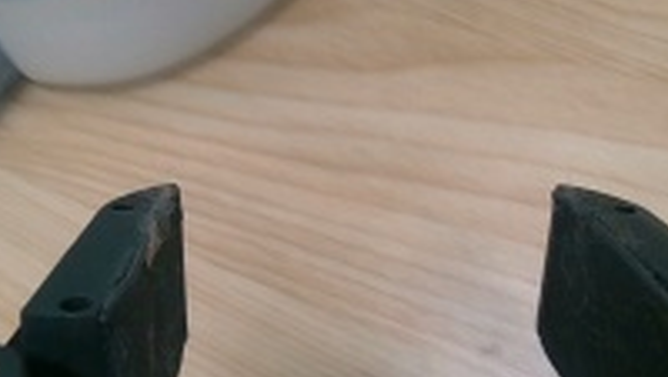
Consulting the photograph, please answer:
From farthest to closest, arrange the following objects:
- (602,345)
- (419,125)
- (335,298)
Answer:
(419,125) → (335,298) → (602,345)

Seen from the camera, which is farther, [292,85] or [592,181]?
[292,85]

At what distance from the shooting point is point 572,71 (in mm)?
177

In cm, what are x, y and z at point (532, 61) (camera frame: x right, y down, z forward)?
(4.8, -3.1, 18.0)

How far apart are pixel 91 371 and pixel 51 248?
9.9 cm

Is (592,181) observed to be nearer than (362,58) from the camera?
Yes

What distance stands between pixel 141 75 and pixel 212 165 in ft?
0.110

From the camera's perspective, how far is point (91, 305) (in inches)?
2.77

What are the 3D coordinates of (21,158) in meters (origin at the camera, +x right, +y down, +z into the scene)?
(-0.078, -0.007, 0.177)

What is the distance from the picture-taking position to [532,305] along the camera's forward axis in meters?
0.141

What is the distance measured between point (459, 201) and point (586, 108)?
0.039m

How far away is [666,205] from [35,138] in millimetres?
148

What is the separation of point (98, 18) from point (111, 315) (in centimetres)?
11.3

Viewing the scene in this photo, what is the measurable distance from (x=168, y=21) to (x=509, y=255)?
0.096 metres

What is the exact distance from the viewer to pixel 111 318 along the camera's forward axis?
70mm

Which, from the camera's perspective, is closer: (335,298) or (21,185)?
(335,298)

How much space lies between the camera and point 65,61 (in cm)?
17.6

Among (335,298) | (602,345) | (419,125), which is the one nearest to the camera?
(602,345)

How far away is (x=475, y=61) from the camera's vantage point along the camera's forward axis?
0.595ft

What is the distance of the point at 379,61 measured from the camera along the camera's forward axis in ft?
0.606

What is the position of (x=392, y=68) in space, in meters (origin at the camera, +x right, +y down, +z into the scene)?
(0.014, -0.030, 0.183)

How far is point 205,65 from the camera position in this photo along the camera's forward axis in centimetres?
19.0

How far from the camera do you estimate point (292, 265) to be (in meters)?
0.152
